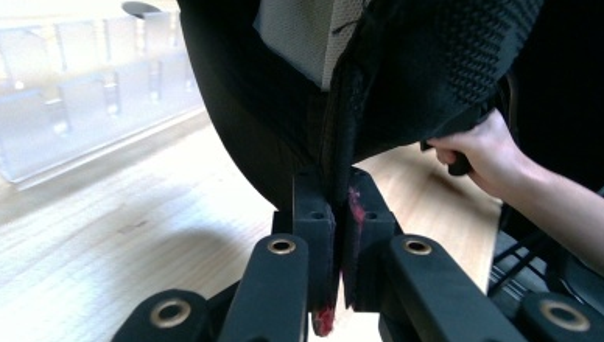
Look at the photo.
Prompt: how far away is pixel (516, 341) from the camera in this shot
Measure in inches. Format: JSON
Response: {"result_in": 1.9}

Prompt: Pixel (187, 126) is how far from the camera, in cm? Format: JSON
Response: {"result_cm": 31.6}

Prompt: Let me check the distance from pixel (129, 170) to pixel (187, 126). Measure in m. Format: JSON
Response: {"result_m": 0.076}

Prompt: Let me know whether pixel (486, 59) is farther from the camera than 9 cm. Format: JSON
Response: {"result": false}

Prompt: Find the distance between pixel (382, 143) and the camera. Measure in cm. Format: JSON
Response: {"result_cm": 9.5}

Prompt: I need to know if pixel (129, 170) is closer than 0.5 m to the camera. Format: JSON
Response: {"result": true}

